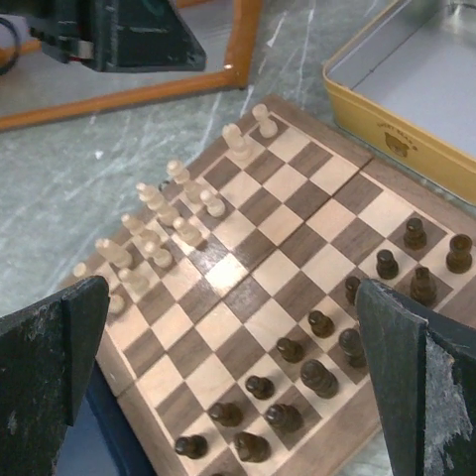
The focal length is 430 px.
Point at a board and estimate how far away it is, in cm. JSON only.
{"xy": [319, 203], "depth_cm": 35.7}
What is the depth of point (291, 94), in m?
0.466
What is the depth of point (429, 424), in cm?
8.9
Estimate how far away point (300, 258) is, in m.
0.340
